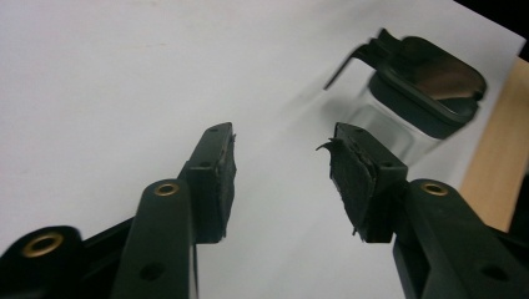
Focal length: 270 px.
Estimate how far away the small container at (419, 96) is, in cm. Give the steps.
Actual size ~ 9.7 cm
Edges: (353, 52), (457, 128)
Size in pixels = sqrt((457 - 353)**2 + (128 - 52)**2) = 129 px
Distance = focal length * actual size / size in pixels = 270 * 9.7 / 129 = 20.3 cm
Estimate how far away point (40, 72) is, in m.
0.237
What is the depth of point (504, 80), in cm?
38.9
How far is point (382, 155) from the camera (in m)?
0.083
